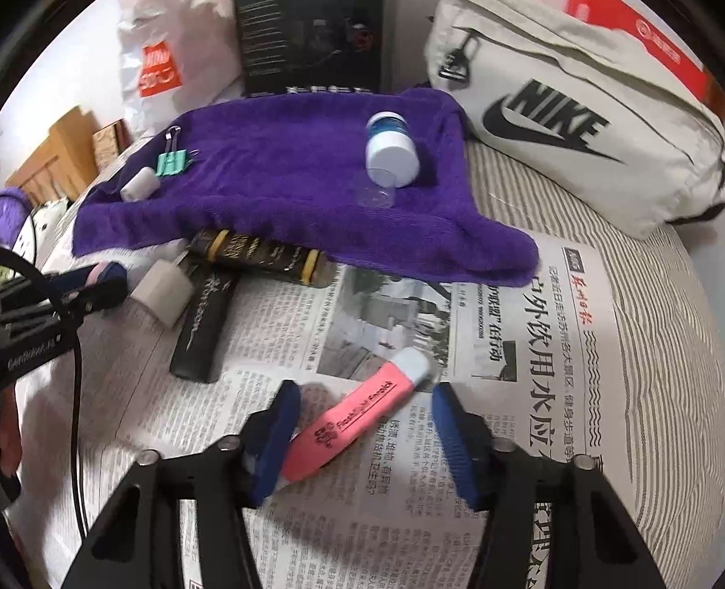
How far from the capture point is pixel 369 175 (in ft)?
0.629

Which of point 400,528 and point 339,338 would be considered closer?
point 400,528

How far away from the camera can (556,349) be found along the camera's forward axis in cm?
12.8

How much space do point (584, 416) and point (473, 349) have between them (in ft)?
0.242

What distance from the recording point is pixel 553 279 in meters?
0.153

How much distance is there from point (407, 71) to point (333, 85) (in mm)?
128

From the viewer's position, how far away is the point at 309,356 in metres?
0.133

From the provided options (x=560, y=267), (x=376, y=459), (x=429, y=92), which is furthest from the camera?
(x=429, y=92)

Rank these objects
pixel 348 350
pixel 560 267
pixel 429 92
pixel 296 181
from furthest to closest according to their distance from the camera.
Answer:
pixel 429 92, pixel 296 181, pixel 560 267, pixel 348 350

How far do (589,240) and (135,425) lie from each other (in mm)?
338

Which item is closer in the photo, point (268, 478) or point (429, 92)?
point (268, 478)

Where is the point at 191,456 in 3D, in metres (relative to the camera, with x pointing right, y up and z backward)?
(-0.051, -0.047, -0.066)

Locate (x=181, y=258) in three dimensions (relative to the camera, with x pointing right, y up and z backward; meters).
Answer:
(-0.105, 0.023, -0.145)

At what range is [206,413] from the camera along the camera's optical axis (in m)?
0.114

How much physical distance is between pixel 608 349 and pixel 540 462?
0.118 meters

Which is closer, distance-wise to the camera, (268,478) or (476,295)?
(268,478)

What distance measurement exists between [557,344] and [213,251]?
19.5cm

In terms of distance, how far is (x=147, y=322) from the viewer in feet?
0.470

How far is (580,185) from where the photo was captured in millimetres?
206

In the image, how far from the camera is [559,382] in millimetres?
119

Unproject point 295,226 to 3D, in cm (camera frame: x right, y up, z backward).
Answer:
(-3.5, 3.6, -14.7)

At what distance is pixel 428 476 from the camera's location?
0.098 m

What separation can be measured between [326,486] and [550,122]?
312 millimetres
